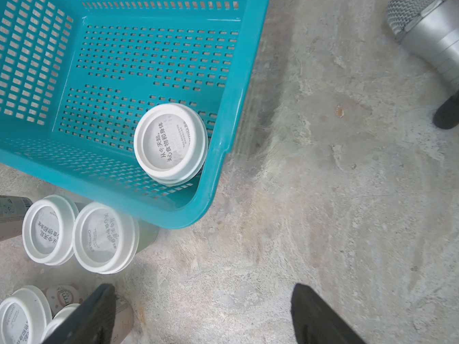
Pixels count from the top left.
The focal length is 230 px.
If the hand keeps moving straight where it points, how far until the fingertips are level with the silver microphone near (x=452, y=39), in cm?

14.6 centimetres

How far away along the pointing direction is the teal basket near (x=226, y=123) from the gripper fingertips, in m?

0.099 metres

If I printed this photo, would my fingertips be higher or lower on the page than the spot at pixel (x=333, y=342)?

Higher

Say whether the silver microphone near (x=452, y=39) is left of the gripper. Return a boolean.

False

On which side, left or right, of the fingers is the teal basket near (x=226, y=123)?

Right

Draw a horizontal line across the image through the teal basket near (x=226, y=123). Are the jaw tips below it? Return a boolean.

True

